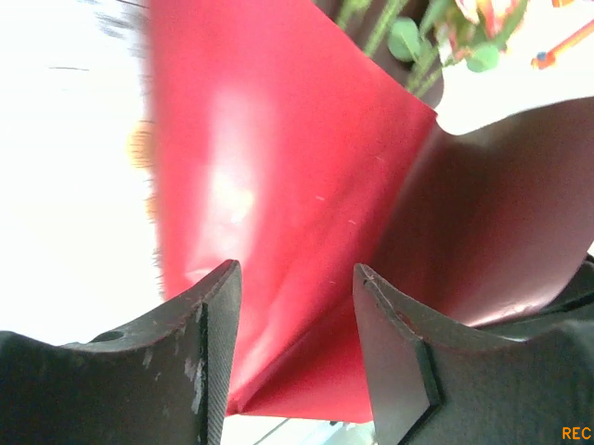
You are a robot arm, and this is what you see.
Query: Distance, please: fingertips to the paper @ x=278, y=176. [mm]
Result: That's about 121 millimetres.
